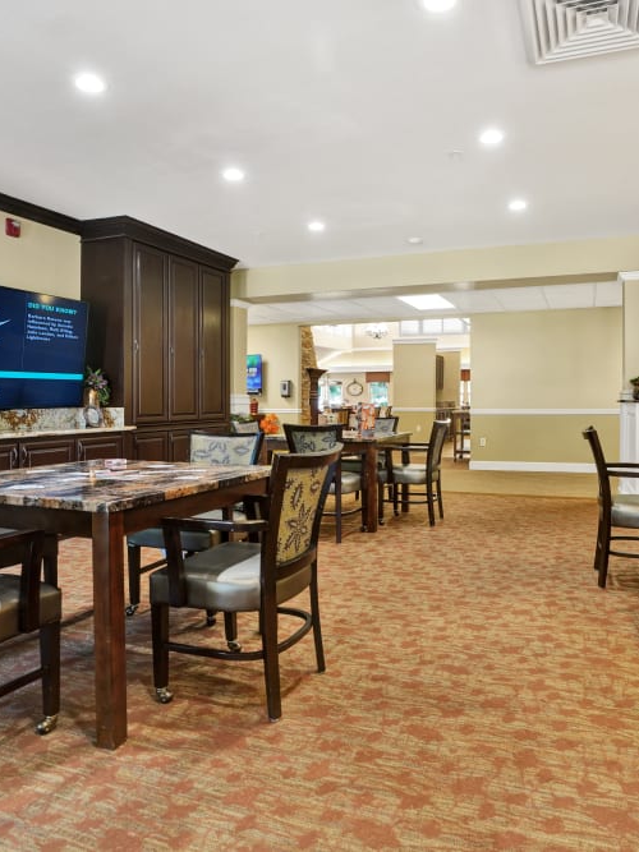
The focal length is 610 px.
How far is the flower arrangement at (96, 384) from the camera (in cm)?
571.9
